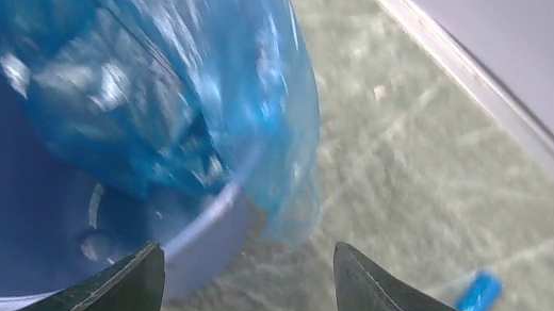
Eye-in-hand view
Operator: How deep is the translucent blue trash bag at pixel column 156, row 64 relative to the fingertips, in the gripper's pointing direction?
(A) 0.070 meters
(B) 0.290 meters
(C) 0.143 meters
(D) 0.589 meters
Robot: C
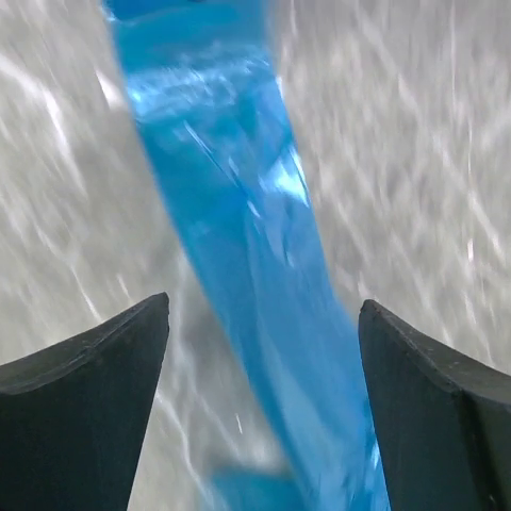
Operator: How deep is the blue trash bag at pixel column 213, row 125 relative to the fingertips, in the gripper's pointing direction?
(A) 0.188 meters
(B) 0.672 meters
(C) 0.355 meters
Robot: A
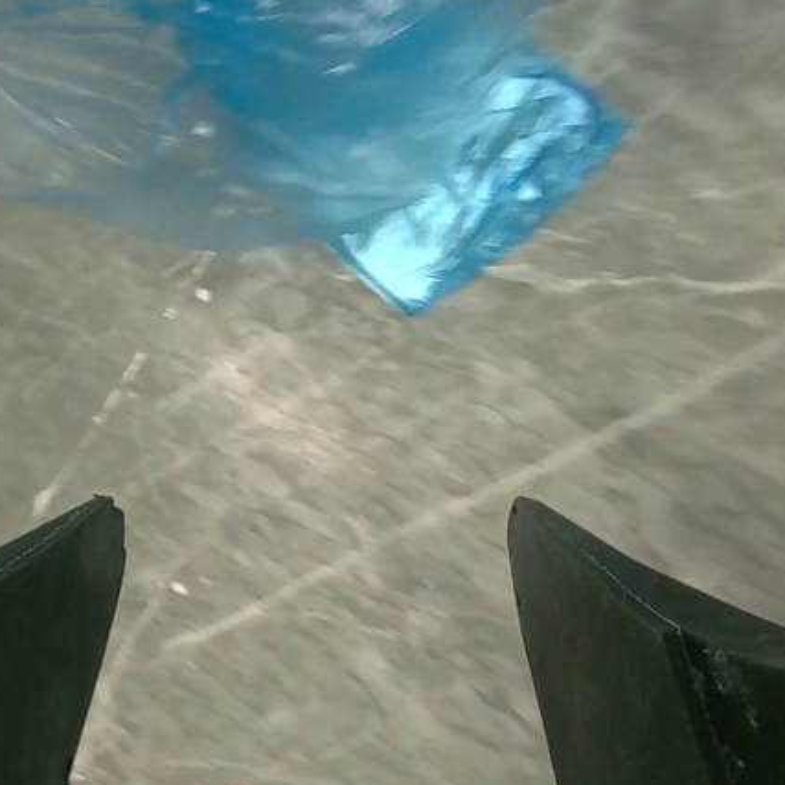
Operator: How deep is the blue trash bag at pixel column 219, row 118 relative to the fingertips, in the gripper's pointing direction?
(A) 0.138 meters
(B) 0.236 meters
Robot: B
